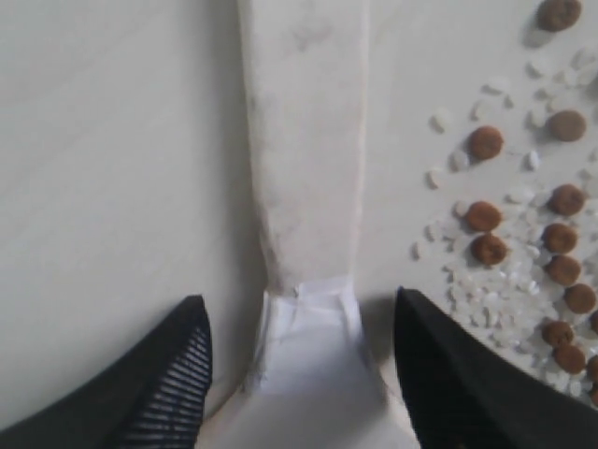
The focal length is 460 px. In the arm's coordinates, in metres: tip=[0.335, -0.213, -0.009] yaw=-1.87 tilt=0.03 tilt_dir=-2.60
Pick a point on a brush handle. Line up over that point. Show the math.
Brush handle: pixel (303, 169)
Spot straight below the gripper: (303, 326)
Error right in the image: about -0.001 m
Error up in the image: about 0.044 m
Image right, in the arm's axes = (cos(yaw), sin(yaw)) = (cos(-1.87), sin(-1.87)) = (-0.295, -0.956)
Image up, in the arm's axes = (-sin(yaw), cos(yaw)) = (0.956, -0.295)
Move = error right * image right + error up * image up = -0.001 * (-0.295, -0.956) + 0.044 * (0.956, -0.295) = (0.042, -0.012) m
New position = tip + move = (0.335, -0.213) + (0.042, -0.012) = (0.377, -0.225) m
Distance to move = sqrt(0.042^2 + (-0.012)^2) = 0.044 m
Already lined up (within 0.02 m)? 0.044 >= 0.02, so no
